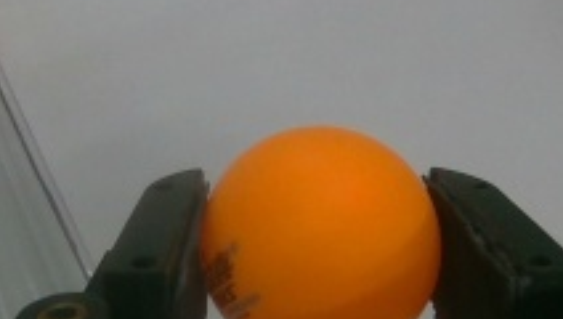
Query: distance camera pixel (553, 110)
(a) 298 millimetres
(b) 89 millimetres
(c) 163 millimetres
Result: a
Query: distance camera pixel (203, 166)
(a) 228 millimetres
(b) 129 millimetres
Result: a
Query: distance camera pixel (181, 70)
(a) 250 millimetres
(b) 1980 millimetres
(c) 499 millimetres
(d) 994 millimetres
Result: a
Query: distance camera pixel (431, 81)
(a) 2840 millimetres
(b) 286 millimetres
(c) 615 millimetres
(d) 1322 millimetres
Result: b
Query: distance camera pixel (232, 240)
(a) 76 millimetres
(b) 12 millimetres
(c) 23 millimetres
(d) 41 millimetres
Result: a
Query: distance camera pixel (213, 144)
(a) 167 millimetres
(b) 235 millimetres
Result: b
